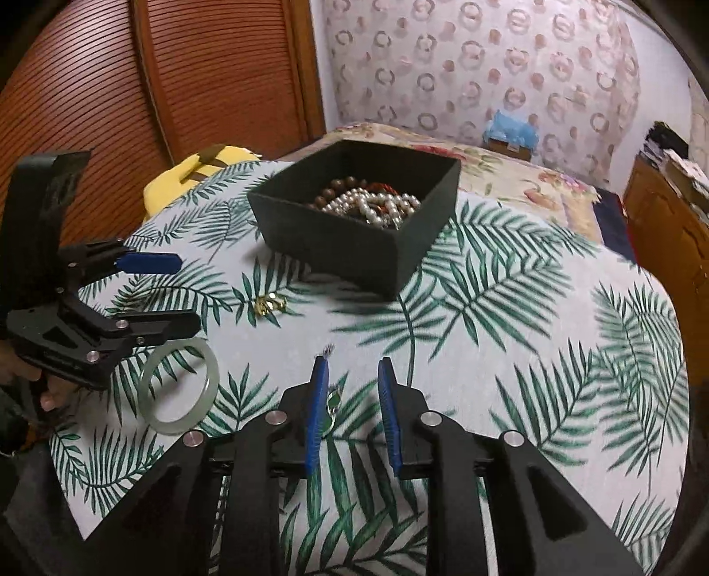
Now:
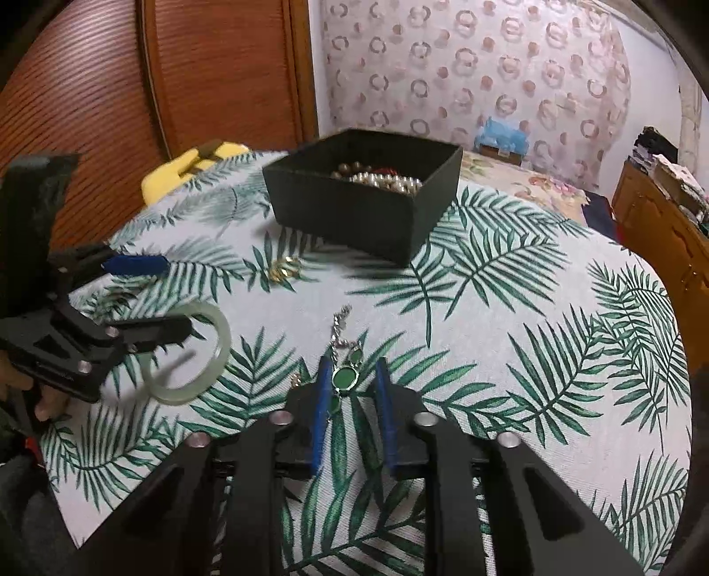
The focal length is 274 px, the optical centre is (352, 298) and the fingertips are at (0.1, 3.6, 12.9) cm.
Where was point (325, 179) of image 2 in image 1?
[309, 210]
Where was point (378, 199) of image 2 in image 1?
[363, 233]
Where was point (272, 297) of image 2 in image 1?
[258, 332]
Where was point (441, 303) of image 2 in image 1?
[426, 342]
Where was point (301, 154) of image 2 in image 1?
[297, 166]
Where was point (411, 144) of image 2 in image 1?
[408, 157]
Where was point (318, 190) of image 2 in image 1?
[303, 221]
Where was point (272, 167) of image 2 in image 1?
[259, 192]
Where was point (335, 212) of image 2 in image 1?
[320, 243]
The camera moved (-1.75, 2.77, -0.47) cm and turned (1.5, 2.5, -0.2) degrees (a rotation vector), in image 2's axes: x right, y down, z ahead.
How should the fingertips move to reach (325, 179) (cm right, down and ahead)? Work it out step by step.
Same point in image 1: (309, 210)
Lens distortion: too large to triangulate
Depth ≈ 16.6 cm
Right of the camera ≈ -1.8 cm
Down from the camera ≈ -7.8 cm
From the fingertips = (right, down, depth) − fingertips = (-1.8, -7.8, 16.6) − (0.1, 3.6, 12.9) = (-1.9, -11.4, 3.7) cm
If I closed now, would that point be between the fingertips? no
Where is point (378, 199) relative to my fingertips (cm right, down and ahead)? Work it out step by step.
Same point in image 1: (363, 233)
Lens distortion: too large to triangulate
Depth ≈ 15.5 cm
Right of the camera ≈ 1.5 cm
Down from the camera ≈ -5.9 cm
From the fingertips = (right, down, depth) − fingertips = (1.5, -5.9, 15.5) − (0.1, 3.6, 12.9) = (1.4, -9.5, 2.6) cm
If I closed now, would that point be between the fingertips? no
